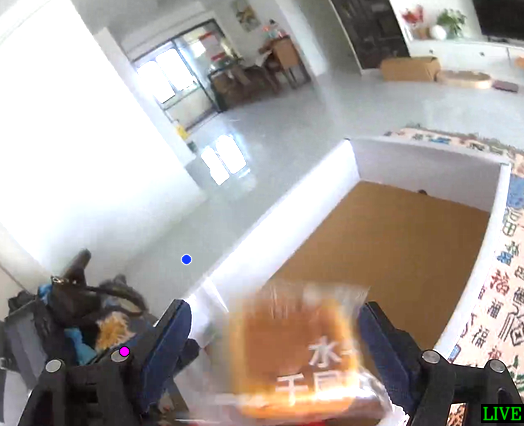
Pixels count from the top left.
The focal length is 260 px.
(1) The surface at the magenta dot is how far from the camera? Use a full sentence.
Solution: The camera is separated from the surface at the magenta dot by 7 cm.
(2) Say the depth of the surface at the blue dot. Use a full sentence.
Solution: The depth of the surface at the blue dot is 165 cm.
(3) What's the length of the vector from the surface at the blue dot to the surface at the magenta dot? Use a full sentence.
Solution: The straight-line distance between the surface at the blue dot and the surface at the magenta dot is 167 cm.
